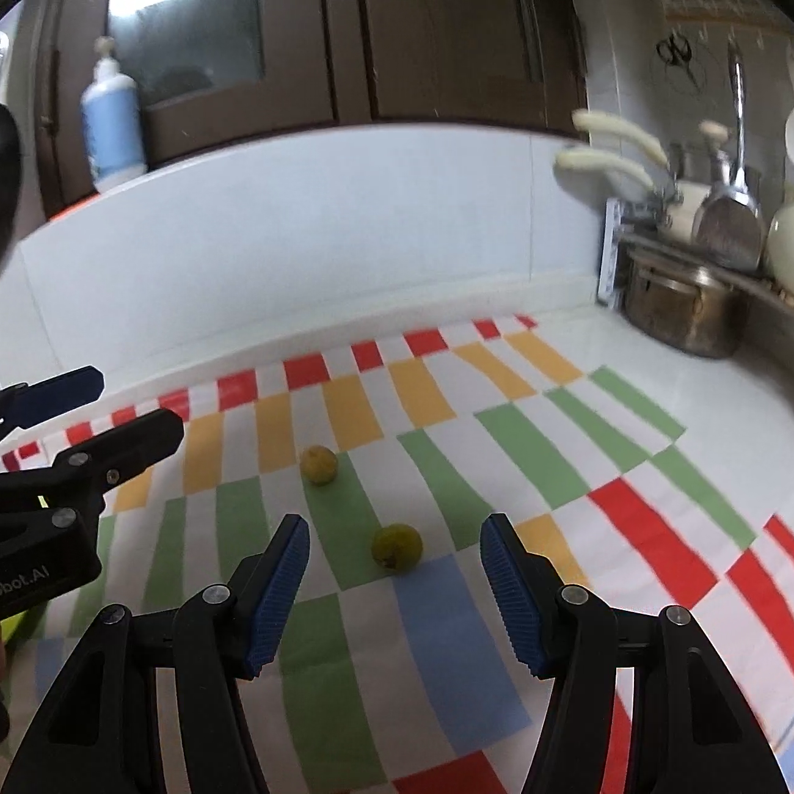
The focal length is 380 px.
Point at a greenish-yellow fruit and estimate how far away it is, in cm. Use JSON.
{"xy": [397, 544], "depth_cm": 19.3}
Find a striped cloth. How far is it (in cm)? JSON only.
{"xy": [397, 684], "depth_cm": 14.9}
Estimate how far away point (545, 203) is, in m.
0.40
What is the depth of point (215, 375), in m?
0.36
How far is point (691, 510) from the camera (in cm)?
20.1
